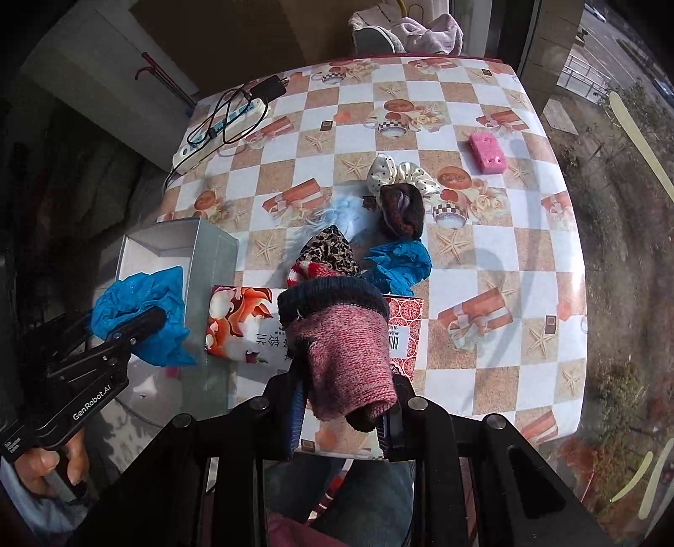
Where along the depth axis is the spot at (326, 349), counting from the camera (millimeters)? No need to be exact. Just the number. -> 84
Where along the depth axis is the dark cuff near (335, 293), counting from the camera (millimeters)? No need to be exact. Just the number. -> 90
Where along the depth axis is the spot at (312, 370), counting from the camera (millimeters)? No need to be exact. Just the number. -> 86
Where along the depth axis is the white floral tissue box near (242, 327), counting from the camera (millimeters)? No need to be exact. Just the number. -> 286
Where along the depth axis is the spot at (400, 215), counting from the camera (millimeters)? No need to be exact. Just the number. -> 268
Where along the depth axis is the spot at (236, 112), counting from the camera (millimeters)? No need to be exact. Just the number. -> 407
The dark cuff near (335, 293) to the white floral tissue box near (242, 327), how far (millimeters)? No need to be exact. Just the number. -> 230
